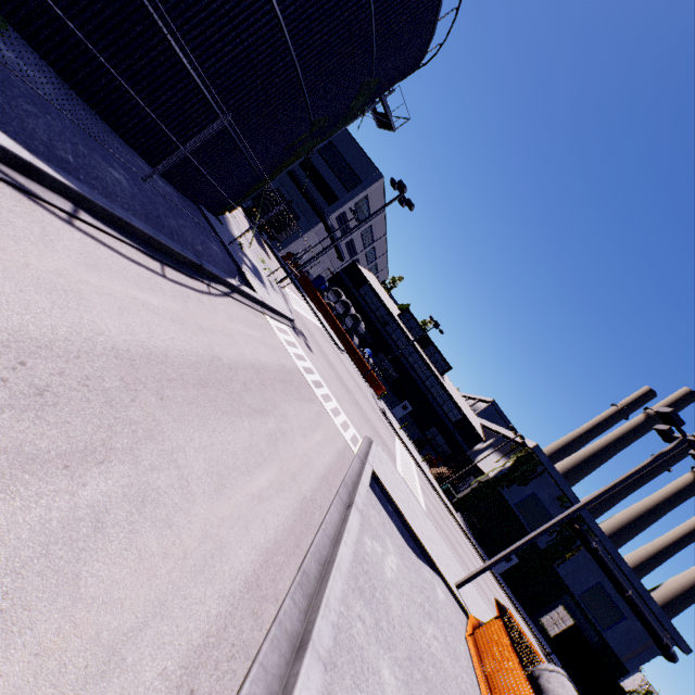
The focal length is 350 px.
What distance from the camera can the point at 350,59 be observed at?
42.1ft

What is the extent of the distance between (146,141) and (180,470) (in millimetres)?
11579

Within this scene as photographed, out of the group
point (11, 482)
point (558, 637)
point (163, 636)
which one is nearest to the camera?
point (11, 482)

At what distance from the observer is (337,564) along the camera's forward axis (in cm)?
562

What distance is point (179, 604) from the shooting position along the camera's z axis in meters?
3.14

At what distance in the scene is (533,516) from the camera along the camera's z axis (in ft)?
116

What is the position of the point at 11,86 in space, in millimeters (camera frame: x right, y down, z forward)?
(-6090, -4732, 6297)

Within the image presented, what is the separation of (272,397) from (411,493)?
11418 millimetres

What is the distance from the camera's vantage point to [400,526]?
13.1 metres

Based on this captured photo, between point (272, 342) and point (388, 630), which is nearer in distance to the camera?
point (388, 630)

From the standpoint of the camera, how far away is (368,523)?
9969 millimetres

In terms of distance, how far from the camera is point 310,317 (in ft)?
96.7

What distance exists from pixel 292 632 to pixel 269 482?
7.37 ft

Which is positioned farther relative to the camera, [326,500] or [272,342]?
[272,342]

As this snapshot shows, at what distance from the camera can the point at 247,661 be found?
338 cm

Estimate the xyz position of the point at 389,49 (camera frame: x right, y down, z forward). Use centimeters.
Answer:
(164, -1167, 1361)

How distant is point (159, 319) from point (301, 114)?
38.7 feet

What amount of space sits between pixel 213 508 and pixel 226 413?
205 centimetres

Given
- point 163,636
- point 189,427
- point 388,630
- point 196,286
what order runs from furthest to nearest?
point 196,286
point 388,630
point 189,427
point 163,636

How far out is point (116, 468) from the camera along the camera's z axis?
3.43m

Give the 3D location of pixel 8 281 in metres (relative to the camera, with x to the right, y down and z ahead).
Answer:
(-3.59, -0.69, 3.67)

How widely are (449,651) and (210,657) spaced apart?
7.89 metres

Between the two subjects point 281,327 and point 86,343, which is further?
point 281,327
